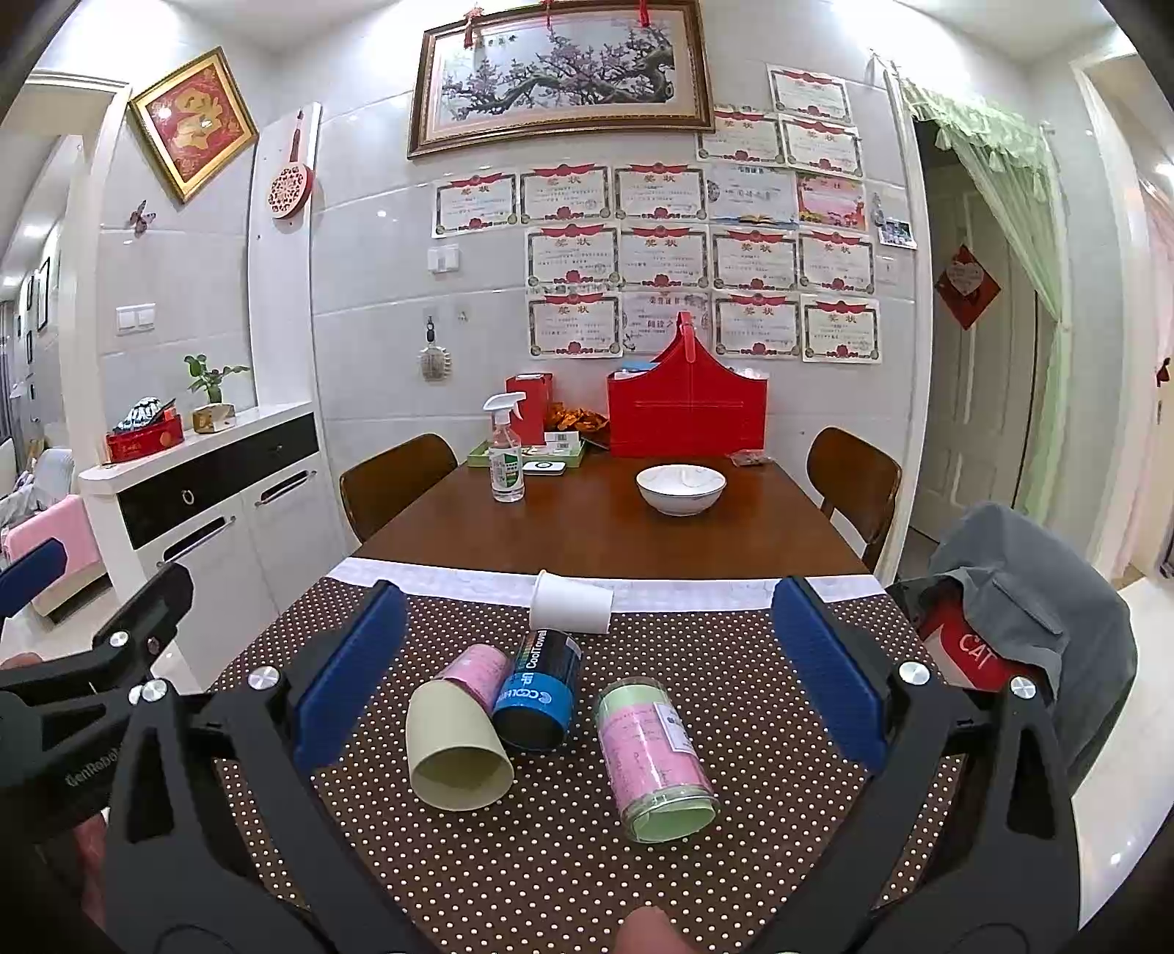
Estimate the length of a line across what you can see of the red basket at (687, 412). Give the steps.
Physical span ~ 41.5 cm
Edge pixels: (607, 385), (767, 385)
Span in the image = 767 - 607 = 160 px
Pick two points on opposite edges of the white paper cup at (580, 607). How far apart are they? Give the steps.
Physical span ~ 9.3 cm
Edge pixels: (529, 598), (611, 613)
Span in the image = sqrt((611 - 529)**2 + (613 - 598)**2) = 83 px
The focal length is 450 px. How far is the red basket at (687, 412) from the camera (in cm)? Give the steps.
Depth = focal length * physical span / span in the image = 450 * 41.5 / 160 = 116.7 cm
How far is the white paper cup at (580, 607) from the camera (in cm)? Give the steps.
Depth = focal length * physical span / span in the image = 450 * 9.3 / 83 = 50.4 cm
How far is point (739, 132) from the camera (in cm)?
106.3
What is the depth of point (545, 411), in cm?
128.2
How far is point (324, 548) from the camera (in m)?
1.464
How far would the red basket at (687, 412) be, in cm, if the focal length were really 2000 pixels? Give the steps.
Depth = focal length * physical span / span in the image = 2000 * 41.5 / 160 = 518.8 cm
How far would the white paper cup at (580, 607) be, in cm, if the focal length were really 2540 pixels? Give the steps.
Depth = focal length * physical span / span in the image = 2540 * 9.3 / 83 = 284.6 cm
